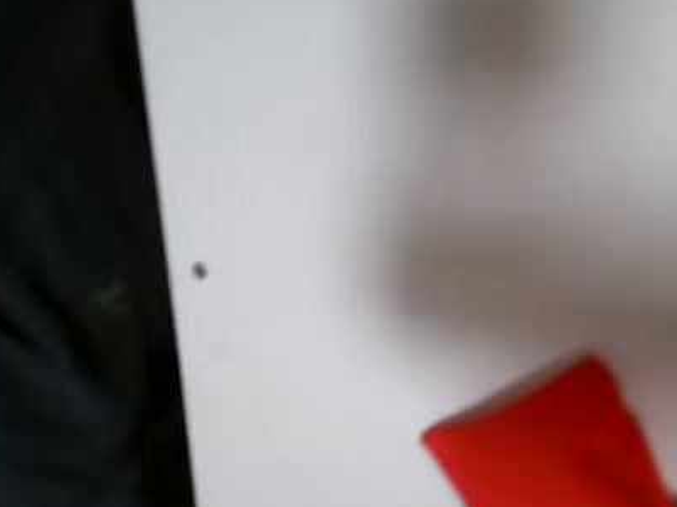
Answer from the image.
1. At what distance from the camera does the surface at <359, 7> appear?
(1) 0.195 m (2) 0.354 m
1
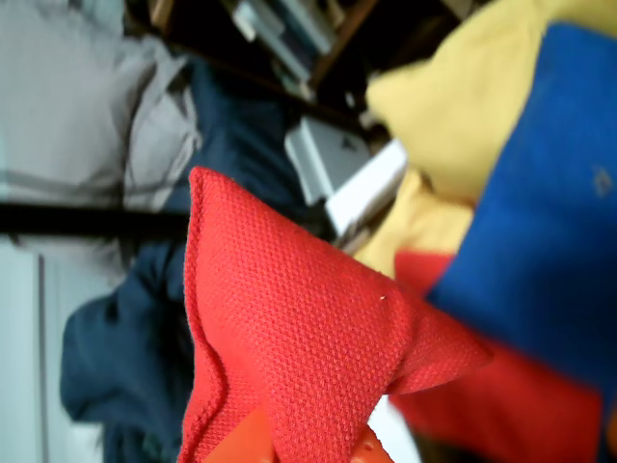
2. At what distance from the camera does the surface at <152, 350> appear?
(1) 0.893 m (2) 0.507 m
2
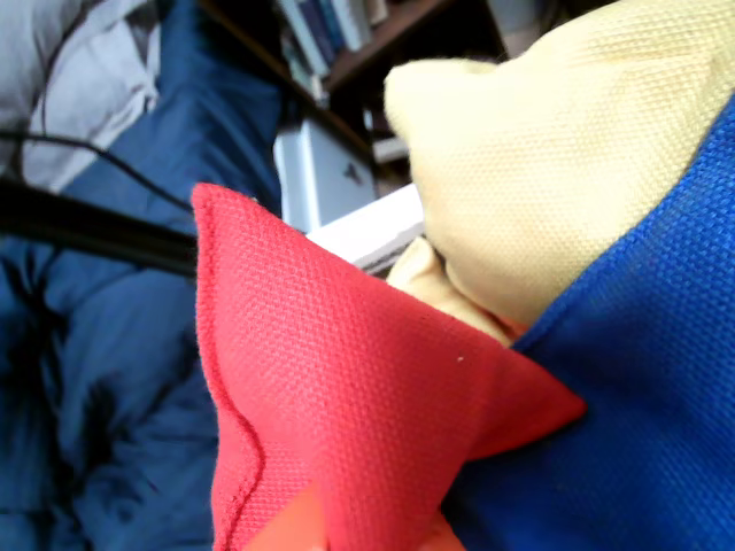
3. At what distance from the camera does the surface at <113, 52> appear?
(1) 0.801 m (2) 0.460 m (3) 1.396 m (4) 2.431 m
2
